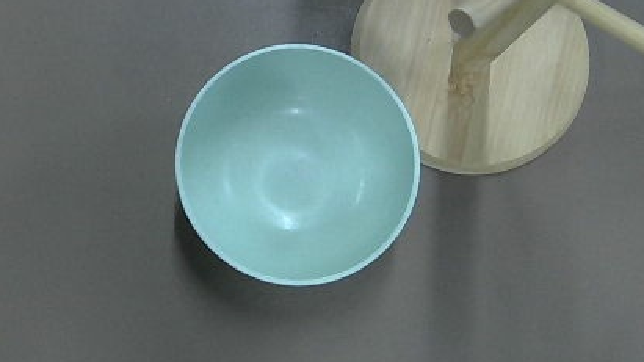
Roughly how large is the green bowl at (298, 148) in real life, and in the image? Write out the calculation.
True size: about 13.3 cm
Edges: (176, 165), (419, 165)
Size in pixels = 419 - 176 = 243 px
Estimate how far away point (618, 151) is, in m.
0.455
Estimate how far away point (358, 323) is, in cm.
43.6
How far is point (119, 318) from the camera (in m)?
0.437
